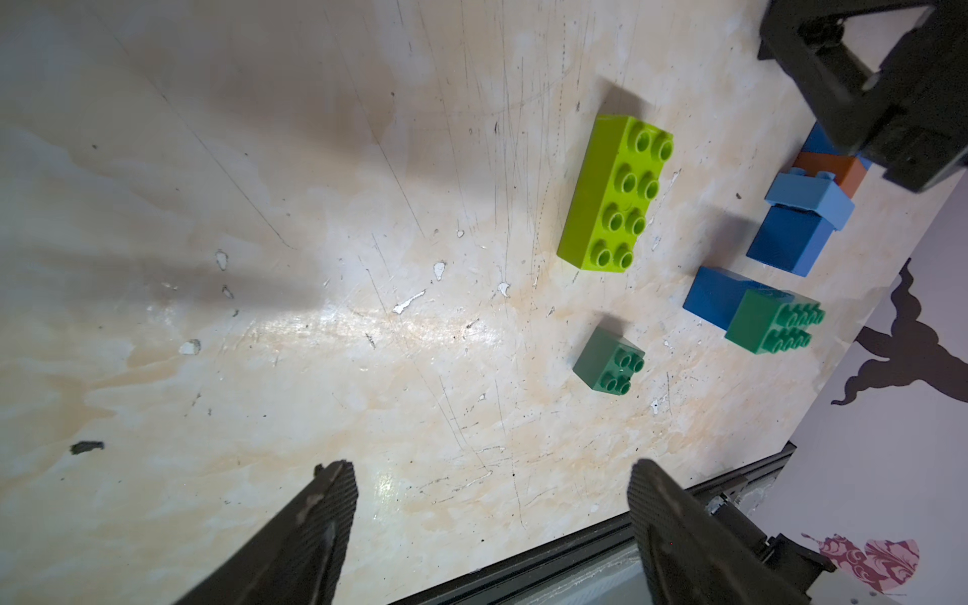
width across the small dark green brick seen at (x=610, y=360):
34 millimeters
grip width for the lime brick seen at (x=630, y=149):
36 millimeters
distance from camera to the lime brick seen at (x=630, y=149):
142 millimeters
